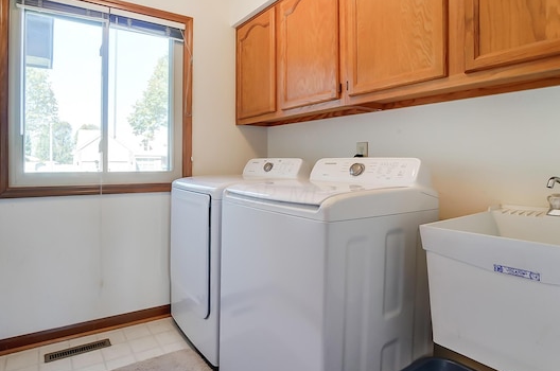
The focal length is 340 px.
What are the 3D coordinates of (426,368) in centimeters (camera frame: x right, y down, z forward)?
(56, 71, 129)

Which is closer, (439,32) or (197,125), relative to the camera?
(439,32)

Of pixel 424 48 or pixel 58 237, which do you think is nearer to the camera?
pixel 424 48

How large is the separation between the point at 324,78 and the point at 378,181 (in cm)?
66

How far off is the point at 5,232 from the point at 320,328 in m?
1.87

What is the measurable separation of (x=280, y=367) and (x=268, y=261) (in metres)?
0.38

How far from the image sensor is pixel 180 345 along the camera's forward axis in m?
1.98

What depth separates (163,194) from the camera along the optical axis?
2338 millimetres

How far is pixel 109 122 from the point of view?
2.16 metres

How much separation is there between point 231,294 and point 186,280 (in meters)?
0.60

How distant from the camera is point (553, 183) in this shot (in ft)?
3.61

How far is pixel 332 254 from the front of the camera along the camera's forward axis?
1.03 meters

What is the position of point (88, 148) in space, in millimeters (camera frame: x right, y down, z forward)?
(-1207, -229, 2088)

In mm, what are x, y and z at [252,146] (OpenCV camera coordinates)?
(-225, -316, 2761)

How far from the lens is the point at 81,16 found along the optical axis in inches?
80.7

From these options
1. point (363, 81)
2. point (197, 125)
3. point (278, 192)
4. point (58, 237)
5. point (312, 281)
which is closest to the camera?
point (312, 281)

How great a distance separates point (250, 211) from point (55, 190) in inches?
54.1

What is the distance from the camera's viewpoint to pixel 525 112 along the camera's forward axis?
1.33 meters

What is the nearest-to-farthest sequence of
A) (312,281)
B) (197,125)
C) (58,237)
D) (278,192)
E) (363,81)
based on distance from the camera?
(312,281) → (278,192) → (363,81) → (58,237) → (197,125)

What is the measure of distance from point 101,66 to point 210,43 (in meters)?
0.79

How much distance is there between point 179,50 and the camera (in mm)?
2421

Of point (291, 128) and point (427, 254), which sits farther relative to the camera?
point (291, 128)

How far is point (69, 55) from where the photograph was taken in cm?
203
